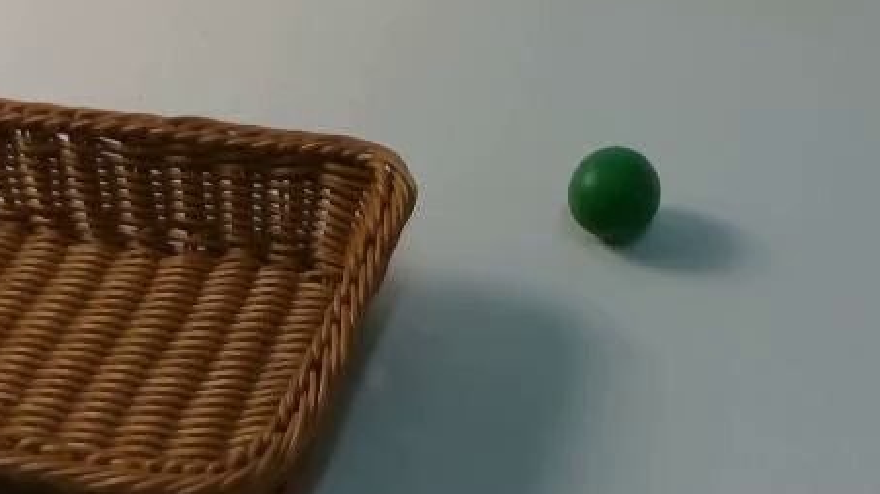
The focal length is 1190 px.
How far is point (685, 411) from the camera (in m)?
0.500
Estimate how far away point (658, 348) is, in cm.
52.4
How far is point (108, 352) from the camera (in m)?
0.524
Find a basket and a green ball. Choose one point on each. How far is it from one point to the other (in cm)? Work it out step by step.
Basket: pixel (114, 301), depth: about 54.5 cm
Green ball: pixel (613, 188), depth: about 54.7 cm
Gap across the image: about 23.4 cm
Depth gap = 54.7 - 54.5 = 0.2 cm
Total distance = sqrt(gap across the image^2 + depth gap^2) = sqrt(23.4^2 + 0.2^2) = 23.4 cm
